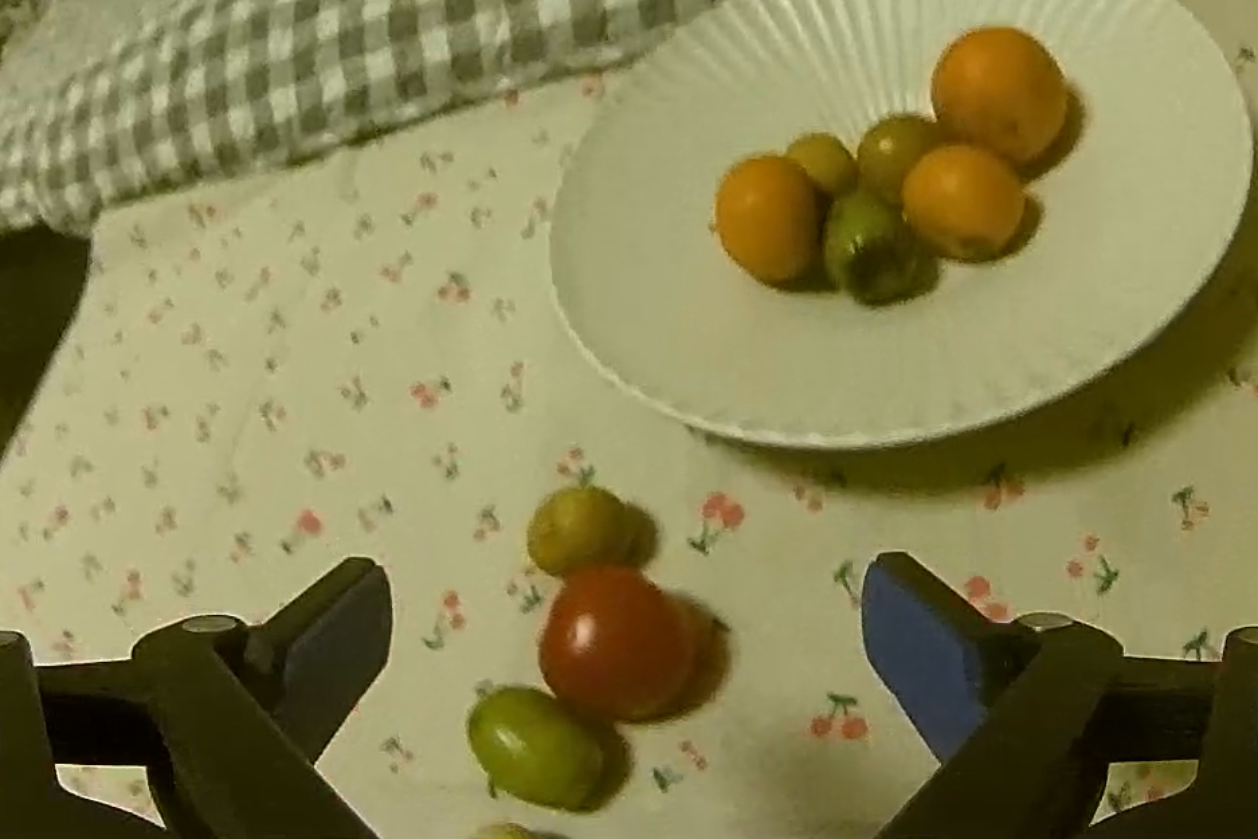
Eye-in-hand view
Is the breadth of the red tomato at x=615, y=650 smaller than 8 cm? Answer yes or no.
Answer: Yes.
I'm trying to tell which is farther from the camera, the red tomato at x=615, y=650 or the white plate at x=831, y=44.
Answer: The white plate.
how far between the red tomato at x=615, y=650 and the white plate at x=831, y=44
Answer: ~8.8 in.
